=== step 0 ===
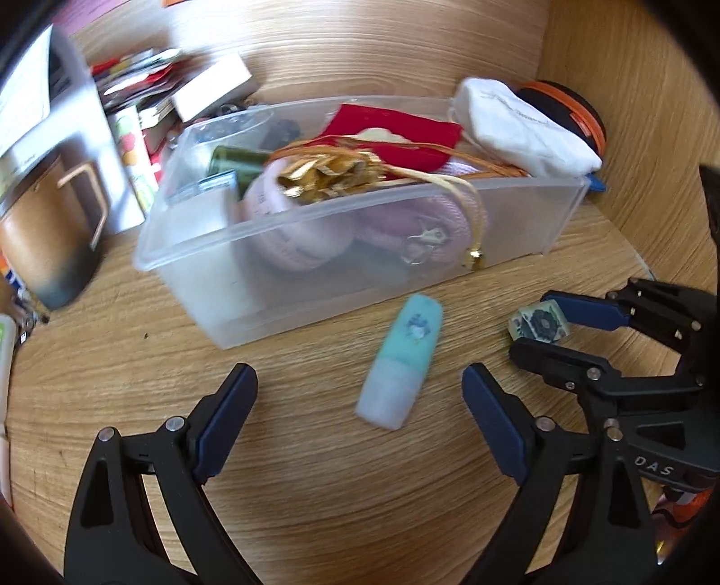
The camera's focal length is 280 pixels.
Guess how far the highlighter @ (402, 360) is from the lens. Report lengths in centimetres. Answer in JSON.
{"answer_cm": 11.9}

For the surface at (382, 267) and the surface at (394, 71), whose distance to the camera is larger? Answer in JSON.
{"answer": "surface at (394, 71)"}

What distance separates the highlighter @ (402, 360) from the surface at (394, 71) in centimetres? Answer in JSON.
{"answer_cm": 33.7}

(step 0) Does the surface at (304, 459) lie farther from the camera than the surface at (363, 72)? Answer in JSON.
{"answer": false}

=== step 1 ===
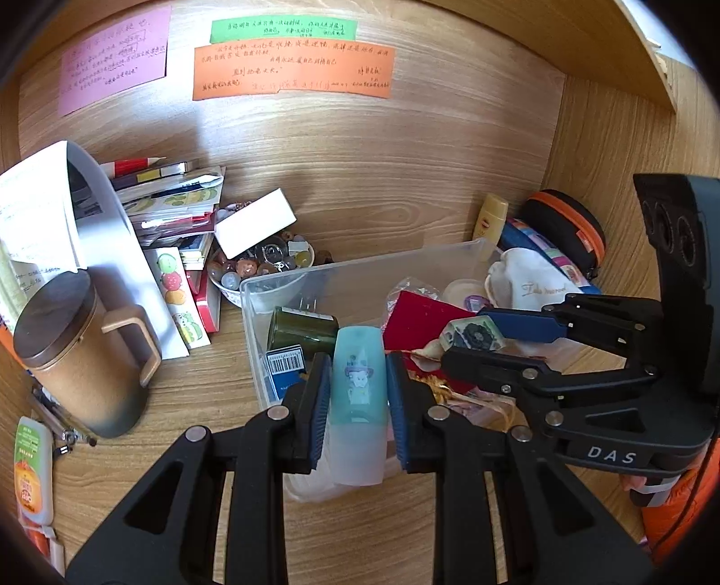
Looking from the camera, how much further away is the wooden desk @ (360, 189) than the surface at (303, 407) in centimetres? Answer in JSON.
{"answer_cm": 23.0}

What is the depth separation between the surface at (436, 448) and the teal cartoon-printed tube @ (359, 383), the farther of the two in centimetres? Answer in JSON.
{"answer_cm": 4.1}

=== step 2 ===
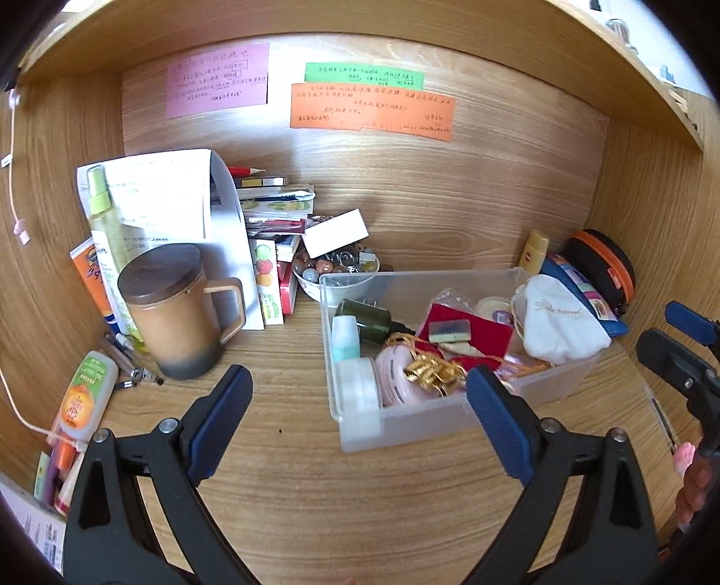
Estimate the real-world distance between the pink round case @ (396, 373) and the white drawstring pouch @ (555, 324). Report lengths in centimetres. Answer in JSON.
{"answer_cm": 14.4}

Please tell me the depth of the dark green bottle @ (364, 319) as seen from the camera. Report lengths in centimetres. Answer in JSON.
{"answer_cm": 26.9}

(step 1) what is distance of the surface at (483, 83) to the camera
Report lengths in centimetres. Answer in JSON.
{"answer_cm": 25.8}

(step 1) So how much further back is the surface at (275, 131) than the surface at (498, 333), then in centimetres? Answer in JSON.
{"answer_cm": 9.0}

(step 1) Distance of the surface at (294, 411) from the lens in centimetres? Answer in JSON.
{"answer_cm": 8.1}

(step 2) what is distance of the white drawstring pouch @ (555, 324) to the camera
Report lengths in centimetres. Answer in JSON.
{"answer_cm": 19.3}

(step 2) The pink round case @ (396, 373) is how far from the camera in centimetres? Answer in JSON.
{"answer_cm": 20.0}

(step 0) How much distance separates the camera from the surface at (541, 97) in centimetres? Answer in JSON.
{"answer_cm": 24.1}

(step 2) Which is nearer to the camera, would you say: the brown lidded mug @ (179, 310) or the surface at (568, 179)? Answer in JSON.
{"answer": "brown lidded mug @ (179, 310)"}

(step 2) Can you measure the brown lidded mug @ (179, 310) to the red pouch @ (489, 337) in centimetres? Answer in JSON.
{"answer_cm": 25.7}

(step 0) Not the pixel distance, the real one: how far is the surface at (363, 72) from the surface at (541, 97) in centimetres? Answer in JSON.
{"answer_cm": 24.0}

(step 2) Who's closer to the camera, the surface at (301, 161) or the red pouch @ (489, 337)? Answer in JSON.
{"answer": "red pouch @ (489, 337)"}

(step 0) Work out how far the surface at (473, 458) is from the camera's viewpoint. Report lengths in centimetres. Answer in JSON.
{"answer_cm": 10.3}

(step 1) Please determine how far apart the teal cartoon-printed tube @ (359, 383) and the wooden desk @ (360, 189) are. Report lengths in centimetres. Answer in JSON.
{"answer_cm": 25.7}

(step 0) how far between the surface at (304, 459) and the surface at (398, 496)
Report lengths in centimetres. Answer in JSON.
{"answer_cm": 4.3}

